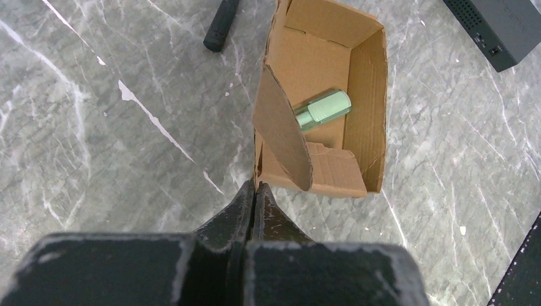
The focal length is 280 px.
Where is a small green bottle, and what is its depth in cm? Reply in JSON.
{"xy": [329, 106], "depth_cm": 27.6}
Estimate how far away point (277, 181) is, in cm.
21.5
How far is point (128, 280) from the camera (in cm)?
3.1
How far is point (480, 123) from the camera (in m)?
0.350
